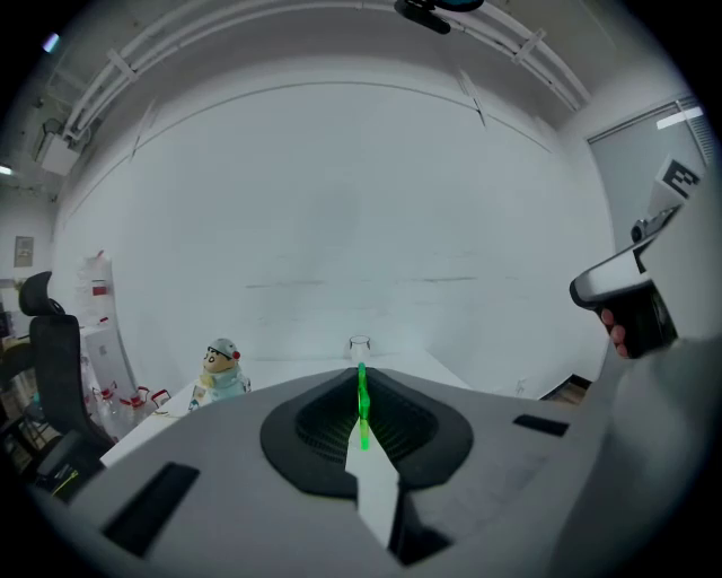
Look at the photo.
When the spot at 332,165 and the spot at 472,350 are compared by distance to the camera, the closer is the spot at 332,165.
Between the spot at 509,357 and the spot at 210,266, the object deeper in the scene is the spot at 509,357.
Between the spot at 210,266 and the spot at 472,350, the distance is 45in.
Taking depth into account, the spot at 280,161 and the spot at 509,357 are 54in apart.
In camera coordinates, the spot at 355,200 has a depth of 22in.
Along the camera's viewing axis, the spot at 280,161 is 20in out.
